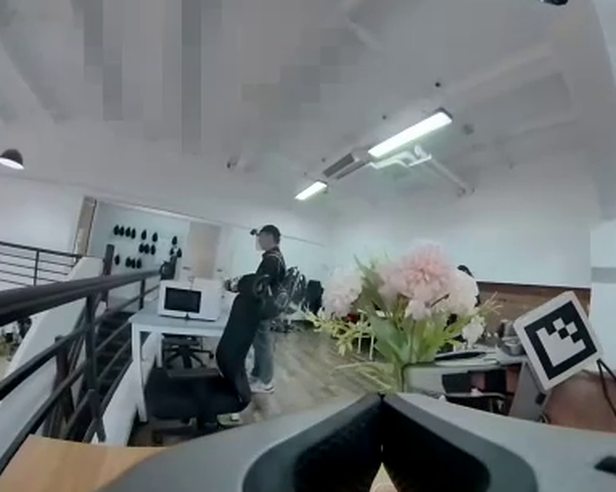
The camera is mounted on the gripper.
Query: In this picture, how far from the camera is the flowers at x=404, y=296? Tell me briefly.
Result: 0.22 m, roughly.
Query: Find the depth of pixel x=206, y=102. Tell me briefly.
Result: It's about 3.47 m away.
